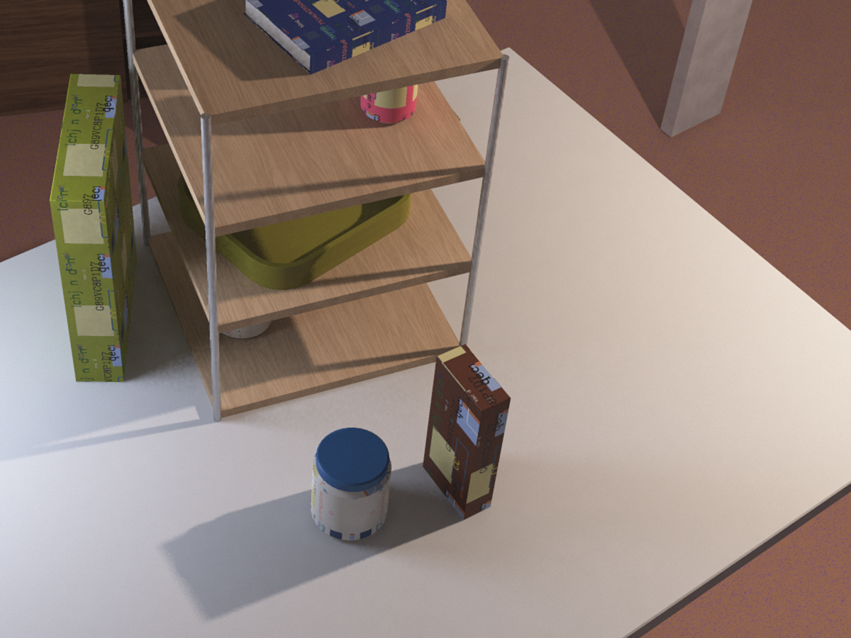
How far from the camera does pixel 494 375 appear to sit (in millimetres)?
1868

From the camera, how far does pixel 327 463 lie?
1625 millimetres

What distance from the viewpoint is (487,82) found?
2.258 meters

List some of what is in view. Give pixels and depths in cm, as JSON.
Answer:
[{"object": "jar", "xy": [350, 483], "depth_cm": 161.0}]

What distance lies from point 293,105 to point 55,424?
1.753ft

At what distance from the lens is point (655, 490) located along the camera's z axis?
176.7 centimetres

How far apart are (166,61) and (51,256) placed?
0.355 meters

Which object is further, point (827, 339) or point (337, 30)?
point (827, 339)

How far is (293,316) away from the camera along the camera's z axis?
6.203ft

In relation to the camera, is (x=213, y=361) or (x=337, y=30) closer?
(x=337, y=30)

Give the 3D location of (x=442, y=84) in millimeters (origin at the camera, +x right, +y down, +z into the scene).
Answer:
(26, -350, 2246)

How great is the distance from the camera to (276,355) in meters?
1.845

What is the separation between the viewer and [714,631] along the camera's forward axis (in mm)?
2685

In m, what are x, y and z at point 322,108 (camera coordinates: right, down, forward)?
(-0.117, -0.238, 1.700)

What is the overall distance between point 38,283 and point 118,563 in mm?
440

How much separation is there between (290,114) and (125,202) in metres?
0.260

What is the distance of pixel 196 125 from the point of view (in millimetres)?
1663

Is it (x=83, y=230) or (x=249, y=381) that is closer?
(x=83, y=230)
